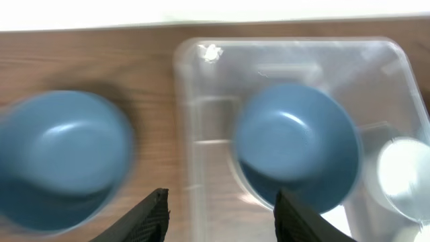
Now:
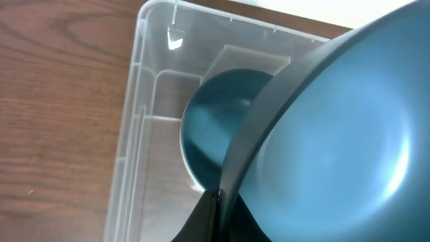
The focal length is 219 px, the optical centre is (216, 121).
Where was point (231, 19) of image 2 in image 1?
[257, 45]
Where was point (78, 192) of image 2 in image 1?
hidden
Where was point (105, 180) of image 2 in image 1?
[171, 206]
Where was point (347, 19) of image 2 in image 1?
[364, 9]
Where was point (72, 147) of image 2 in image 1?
[139, 181]
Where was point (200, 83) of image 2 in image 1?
[236, 104]
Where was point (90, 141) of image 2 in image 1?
[152, 173]
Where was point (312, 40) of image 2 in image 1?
[336, 44]
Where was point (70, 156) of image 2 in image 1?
[139, 190]
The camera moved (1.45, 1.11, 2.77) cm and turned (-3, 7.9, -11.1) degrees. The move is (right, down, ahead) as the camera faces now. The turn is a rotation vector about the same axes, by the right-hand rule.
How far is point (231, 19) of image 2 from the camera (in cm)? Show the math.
In image 1: (257, 45)
Lens distortion: small
With the camera's turn undone = (257, 45) rotated by (3, -7.9, 11.1) degrees = (242, 40)
Parallax in y = 40 - 19 = 21 px
Pixels from centre = 40 - 121 = -81 px
Depth = (focal length * move down - pixels from centre * move ahead) / parallax = (219 * 1.11 - (-81) * 2.77) / 21 = (243.09 - (-224.37)) / 21 = 467.46 / 21 = 22.3 cm
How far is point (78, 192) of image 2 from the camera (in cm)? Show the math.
In image 1: hidden, so can't triangulate
Depth ≈ 26.7 cm
